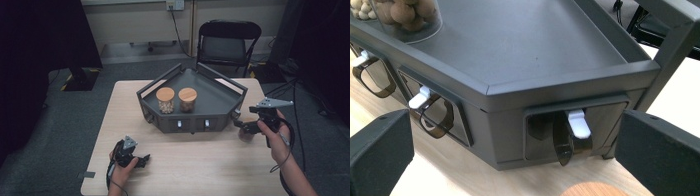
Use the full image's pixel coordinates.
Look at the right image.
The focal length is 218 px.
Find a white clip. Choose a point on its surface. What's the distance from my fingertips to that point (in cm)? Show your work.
Where the fingertips would meet: at (511, 115), depth ≈ 11.2 cm
White clip: at (577, 123), depth ≈ 15.2 cm
Forward = object depth - fingertip depth = 15.2 - 11.2 = 4.0 cm
Right of the fingertips ≈ 5.0 cm
Down from the fingertips ≈ 0.8 cm
Straight-line distance = √(forward² + right² + down²) = √(4.0² + 5.0² + 0.8²) = 6.5 cm
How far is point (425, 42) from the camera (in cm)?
22.7
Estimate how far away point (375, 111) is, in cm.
31.8
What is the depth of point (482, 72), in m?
0.189
